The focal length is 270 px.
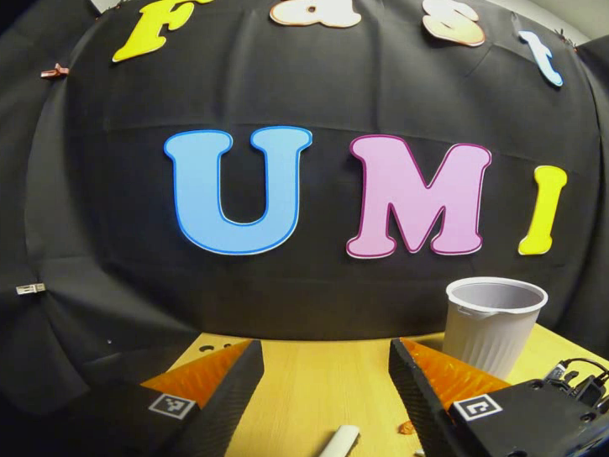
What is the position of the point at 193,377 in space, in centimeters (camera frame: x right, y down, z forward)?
(-5.1, 7.6, 9.7)

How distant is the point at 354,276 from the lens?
56.0 cm

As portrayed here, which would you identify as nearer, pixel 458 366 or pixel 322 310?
pixel 458 366

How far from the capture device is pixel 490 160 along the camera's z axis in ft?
1.579

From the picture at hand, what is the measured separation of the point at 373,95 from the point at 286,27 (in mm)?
275

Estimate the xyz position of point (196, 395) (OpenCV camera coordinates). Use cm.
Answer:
(-4.5, 7.6, 8.2)

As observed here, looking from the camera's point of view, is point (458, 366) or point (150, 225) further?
point (150, 225)

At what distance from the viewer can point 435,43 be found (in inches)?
16.64

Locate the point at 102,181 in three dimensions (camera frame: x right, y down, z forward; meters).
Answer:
(-0.514, -0.130, 0.527)

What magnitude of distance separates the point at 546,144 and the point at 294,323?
839 mm

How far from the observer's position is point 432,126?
1.559 feet

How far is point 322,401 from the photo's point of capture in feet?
1.420

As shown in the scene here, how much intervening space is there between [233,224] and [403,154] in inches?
14.83

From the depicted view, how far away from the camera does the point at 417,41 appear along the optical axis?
1.398 feet

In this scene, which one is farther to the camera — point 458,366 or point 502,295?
point 502,295

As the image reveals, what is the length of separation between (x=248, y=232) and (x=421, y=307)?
1.458 ft

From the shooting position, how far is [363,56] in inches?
17.44

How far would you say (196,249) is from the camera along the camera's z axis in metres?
0.553

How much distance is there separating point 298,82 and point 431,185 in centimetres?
36.2

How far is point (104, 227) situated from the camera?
0.557 m

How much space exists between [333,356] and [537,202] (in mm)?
697
